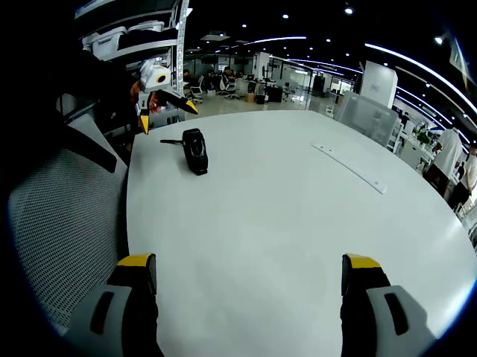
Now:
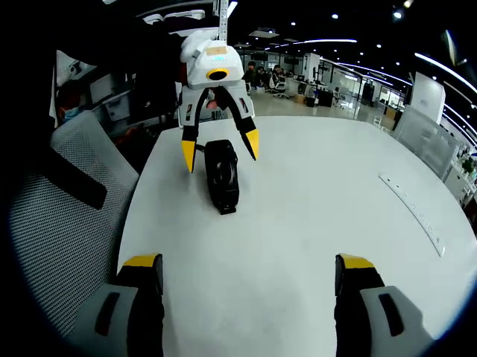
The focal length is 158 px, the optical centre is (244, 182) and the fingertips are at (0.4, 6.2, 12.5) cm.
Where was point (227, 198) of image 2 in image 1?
[201, 164]
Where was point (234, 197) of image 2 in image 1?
[205, 163]
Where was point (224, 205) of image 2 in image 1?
[199, 169]
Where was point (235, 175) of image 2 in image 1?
[204, 149]
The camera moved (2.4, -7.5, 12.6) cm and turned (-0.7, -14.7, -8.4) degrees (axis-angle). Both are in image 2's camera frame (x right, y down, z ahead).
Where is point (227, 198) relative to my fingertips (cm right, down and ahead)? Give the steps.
Match in image 1: (201, 164)
Lens distortion: small
With the camera's turn undone = (201, 164) rotated by (0.7, 14.7, 8.4) degrees = (245, 160)
Parallax in y = 160 − 198 = -38 px
Pixels from centre = 160 − 182 = -22 px
Depth = (focal length × move down − pixels from centre × move ahead) / parallax = (158 × (-7.5) − (-22) × 12.6) / (-38) = (-1185 − (-277.2)) / (-38) = -907.8 / (-38) = 23.9 cm
Right of the camera = (x − centre x) × depth / focal length = (227 − 244) × 23.9 / 158 = -2.6 cm
Down from the camera = (y − centre y) × depth / focal length = (198 − 182) × 23.9 / 158 = 2.4 cm
Offset = (right, down, depth) − fingertips = (-2.6, 2.4, 23.9) − (0.4, 6.2, 12.5) = (-3.0, -3.8, 11.4) cm
Would the fingertips close on that exact spot? no
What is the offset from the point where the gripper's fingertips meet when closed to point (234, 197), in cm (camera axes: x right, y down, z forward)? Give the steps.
Match in image 1: (205, 163)
Lens distortion: small
With the camera's turn undone = (205, 163) rotated by (0.7, 14.7, 8.4) degrees = (249, 159)
Parallax in y = 159 − 197 = -38 px
Pixels from centre = 159 − 182 = -23 px
Depth = (focal length × move down − pixels from centre × move ahead) / parallax = (158 × (-7.5) − (-23) × 12.6) / (-38) = (-1185 − (-289.8)) / (-38) = -895.2 / (-38) = 23.6 cm
Right of the camera = (x − centre x) × depth / focal length = (234 − 244) × 23.6 / 158 = -1.5 cm
Down from the camera = (y − centre y) × depth / focal length = (197 − 182) × 23.6 / 158 = 2.2 cm
Offset = (right, down, depth) − fingertips = (-1.5, 2.2, 23.6) − (0.4, 6.2, 12.5) = (-1.9, -4.0, 11.1) cm
Would the fingertips close on that exact spot? no
